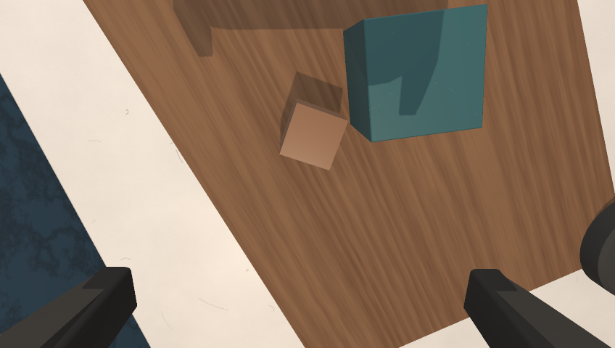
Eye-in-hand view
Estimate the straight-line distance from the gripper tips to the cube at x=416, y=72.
about 12.1cm
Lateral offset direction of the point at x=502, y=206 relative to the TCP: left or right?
right
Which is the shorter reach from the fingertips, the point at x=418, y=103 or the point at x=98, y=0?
the point at x=418, y=103
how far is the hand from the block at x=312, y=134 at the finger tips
about 11.6cm
